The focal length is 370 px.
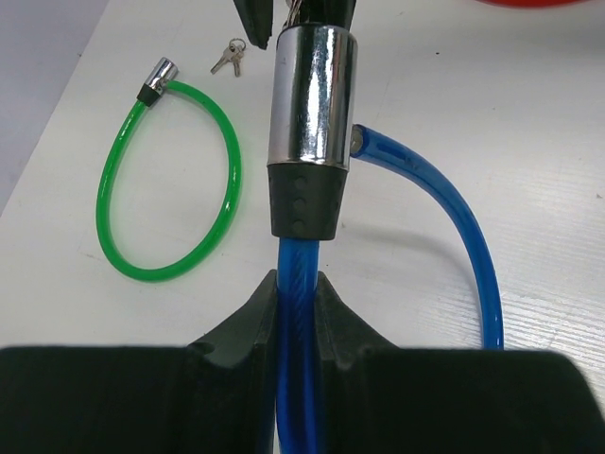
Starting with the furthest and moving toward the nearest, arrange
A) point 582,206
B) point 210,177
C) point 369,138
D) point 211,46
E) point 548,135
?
point 211,46, point 210,177, point 548,135, point 582,206, point 369,138

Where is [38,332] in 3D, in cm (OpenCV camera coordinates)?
(-29.0, 10.9, 39.4)

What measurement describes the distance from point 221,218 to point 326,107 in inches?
10.06

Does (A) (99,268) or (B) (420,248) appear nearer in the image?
(B) (420,248)

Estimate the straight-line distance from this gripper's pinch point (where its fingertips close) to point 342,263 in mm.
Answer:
154

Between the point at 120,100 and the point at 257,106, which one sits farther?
the point at 120,100

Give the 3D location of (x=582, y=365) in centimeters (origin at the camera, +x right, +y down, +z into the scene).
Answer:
(17.3, 8.3, 22.6)

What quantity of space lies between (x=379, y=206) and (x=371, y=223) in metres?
0.016

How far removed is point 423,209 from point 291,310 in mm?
208

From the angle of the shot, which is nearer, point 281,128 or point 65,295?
point 281,128

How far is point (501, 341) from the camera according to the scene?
23.4 centimetres

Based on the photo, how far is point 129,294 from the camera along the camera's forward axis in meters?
0.366

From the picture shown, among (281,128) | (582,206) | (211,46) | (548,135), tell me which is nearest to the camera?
(281,128)

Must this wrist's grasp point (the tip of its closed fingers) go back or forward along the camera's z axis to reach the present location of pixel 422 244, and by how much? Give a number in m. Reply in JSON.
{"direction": "forward", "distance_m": 0.132}

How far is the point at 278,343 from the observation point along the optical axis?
0.111m

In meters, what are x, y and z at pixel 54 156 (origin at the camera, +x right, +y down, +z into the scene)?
(-0.329, -0.099, 0.475)

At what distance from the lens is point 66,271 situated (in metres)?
0.406

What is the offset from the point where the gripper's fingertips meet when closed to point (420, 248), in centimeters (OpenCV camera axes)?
(9.2, -0.6, 13.2)

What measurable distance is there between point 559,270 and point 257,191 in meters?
0.248

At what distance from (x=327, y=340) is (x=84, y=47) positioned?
622mm

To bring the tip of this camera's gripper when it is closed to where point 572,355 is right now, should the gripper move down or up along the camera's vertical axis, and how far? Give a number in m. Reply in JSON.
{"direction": "down", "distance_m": 0.059}

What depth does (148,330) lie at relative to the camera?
0.345 m

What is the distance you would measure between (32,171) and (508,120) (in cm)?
55.8

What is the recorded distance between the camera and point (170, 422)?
1.31 inches

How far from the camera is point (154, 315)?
1.142ft

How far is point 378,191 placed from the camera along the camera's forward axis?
306 mm

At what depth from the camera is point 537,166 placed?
269mm
